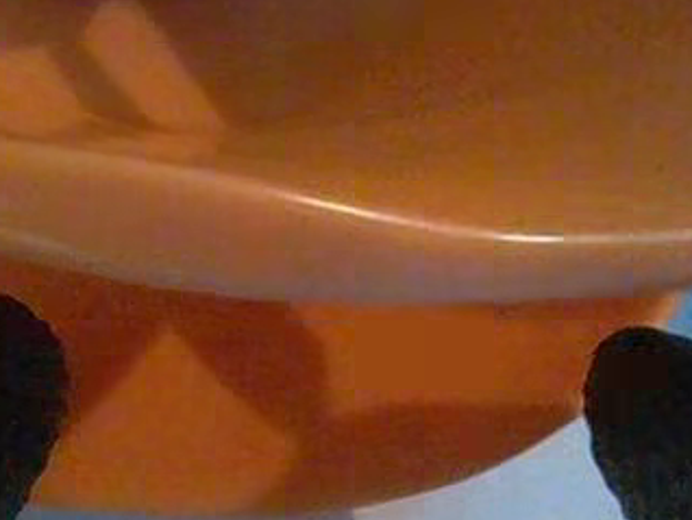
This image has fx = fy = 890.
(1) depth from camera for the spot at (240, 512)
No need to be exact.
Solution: Its depth is about 11 centimeters.
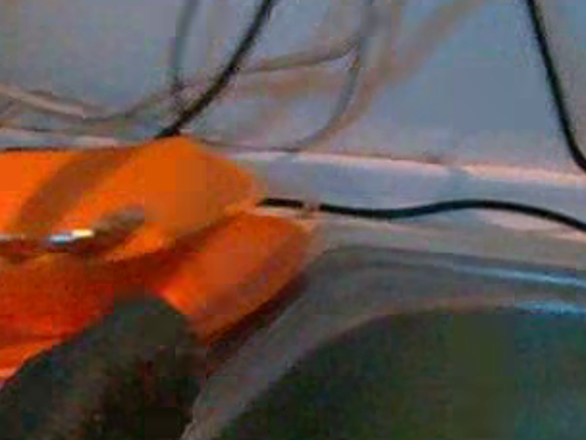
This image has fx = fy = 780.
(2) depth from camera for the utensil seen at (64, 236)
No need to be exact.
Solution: Its depth is about 31 centimeters.
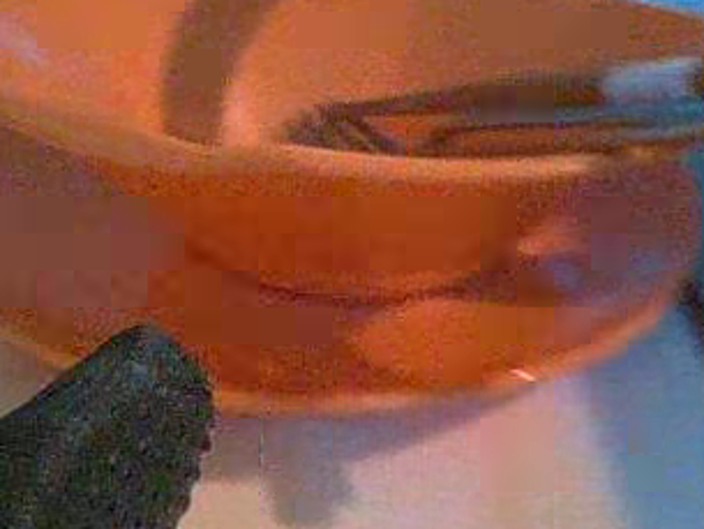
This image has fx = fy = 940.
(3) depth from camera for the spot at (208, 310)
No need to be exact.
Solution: Its depth is about 23 centimeters.
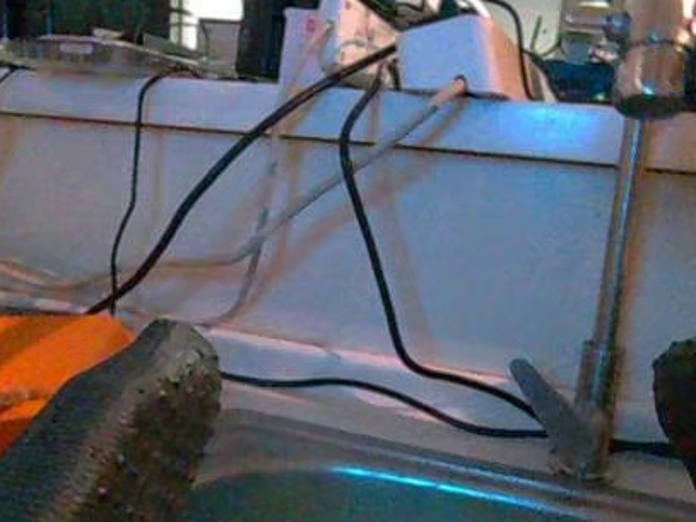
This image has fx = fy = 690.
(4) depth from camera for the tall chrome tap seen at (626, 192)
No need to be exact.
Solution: Its depth is about 40 centimeters.
